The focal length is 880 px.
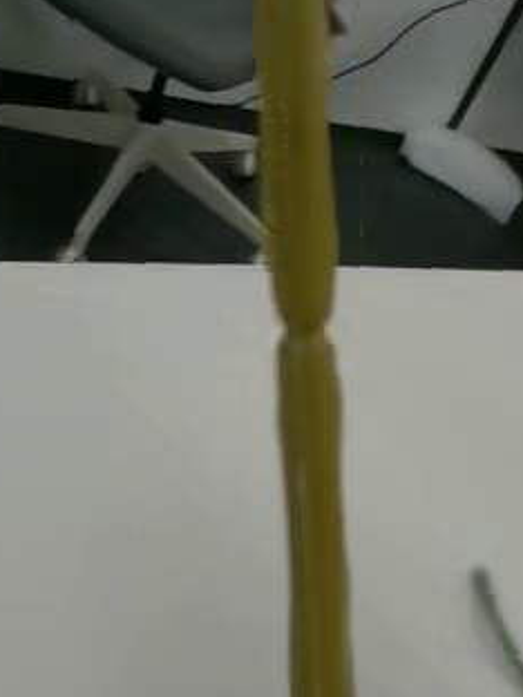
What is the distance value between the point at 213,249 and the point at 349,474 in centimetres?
145.4

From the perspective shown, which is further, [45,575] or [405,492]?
[405,492]

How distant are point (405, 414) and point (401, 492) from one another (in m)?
0.06

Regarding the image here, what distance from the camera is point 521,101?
2591 millimetres

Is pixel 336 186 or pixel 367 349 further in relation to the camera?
pixel 336 186

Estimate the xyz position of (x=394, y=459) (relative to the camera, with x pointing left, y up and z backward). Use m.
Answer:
(-0.068, -0.057, -0.442)

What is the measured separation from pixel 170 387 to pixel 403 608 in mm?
150

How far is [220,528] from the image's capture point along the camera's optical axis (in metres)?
0.37

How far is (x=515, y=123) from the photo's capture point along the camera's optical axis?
104.32 inches

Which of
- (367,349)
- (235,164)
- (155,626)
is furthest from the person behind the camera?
(235,164)

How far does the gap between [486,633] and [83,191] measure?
5.061 ft

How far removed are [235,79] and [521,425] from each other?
3.492ft

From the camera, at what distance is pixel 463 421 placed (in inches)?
19.17

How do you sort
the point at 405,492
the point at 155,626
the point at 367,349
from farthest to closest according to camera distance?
the point at 367,349, the point at 405,492, the point at 155,626

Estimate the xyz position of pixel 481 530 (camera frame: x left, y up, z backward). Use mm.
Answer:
(-109, -90, -426)

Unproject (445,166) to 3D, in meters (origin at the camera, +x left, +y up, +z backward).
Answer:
(-0.514, 0.505, -2.424)

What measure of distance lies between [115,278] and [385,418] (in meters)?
0.16

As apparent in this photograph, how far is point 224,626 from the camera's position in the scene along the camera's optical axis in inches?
13.28

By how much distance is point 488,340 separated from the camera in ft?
1.83

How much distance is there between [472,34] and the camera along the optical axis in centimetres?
235.6

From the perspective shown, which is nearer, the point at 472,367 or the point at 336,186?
the point at 472,367

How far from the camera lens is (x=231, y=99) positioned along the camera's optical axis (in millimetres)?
2210

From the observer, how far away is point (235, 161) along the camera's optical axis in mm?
2075
